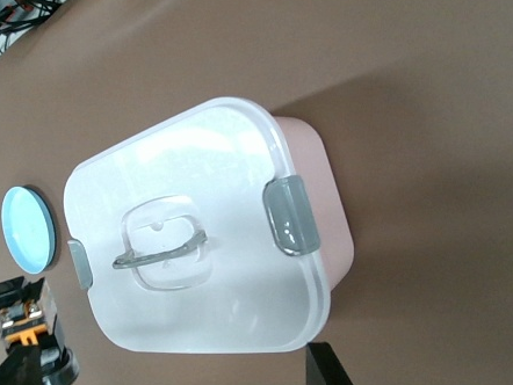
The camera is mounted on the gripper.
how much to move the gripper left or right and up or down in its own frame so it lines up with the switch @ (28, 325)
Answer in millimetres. left: 90 mm; down: 31 mm
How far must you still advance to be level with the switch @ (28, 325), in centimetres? 9.5 cm
